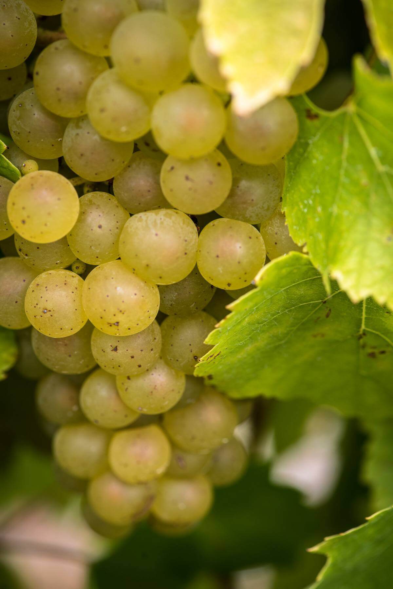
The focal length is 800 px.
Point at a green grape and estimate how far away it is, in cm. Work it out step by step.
Location: (161, 245)
Opposite edges: (120, 236), (196, 254)
Span in pixels = √((196 − 120)² + (254 − 236)²) = 78 px
Physical span ≈ 1.5 cm
Distance from the camera = focal length × physical span ÷ span in pixels = 800 × 1.5 ÷ 78 = 15.4 cm
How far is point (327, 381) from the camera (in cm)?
19.6
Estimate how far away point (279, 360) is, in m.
0.19
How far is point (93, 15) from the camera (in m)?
0.14
